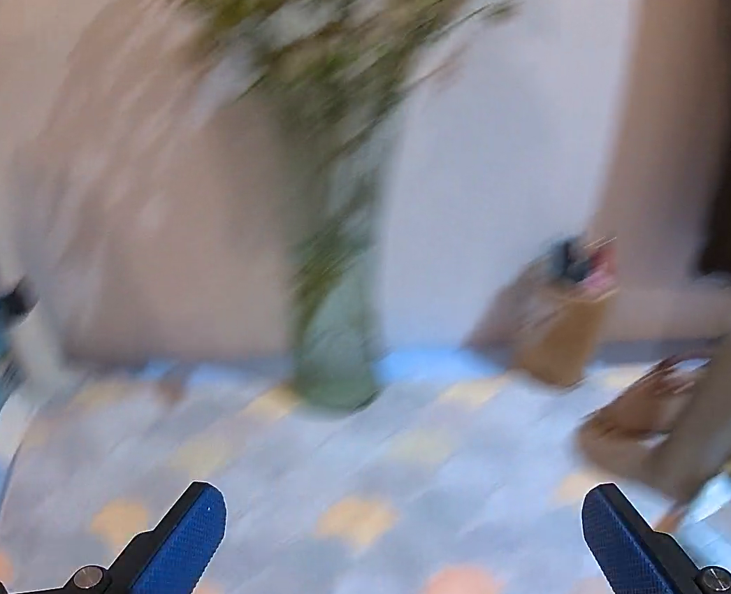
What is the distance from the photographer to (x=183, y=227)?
0.38 m

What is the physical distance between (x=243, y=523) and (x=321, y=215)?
23.7cm

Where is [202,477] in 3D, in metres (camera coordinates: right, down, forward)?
(-0.137, 0.142, 0.310)

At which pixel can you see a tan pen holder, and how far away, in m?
[558, 328], 0.387 m

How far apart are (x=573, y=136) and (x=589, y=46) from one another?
3.90 inches

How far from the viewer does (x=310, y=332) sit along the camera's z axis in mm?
383

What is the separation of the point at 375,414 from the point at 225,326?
7.32 inches

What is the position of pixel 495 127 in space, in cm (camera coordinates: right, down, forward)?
(11.7, -16.2, 36.6)

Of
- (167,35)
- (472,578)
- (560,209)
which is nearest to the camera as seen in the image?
(472,578)

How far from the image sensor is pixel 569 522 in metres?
0.27

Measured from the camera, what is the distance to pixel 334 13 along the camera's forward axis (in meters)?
0.23

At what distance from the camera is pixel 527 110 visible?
1.174ft

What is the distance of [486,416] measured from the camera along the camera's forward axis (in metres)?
0.38

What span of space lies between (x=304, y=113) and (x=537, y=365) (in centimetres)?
32.8

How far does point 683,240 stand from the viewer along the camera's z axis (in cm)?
44.3

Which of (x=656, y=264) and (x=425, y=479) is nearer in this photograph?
(x=425, y=479)

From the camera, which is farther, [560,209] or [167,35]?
[560,209]

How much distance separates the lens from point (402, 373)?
0.44 metres

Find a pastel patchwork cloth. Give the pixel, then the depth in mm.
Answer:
(404, 439), 353 mm
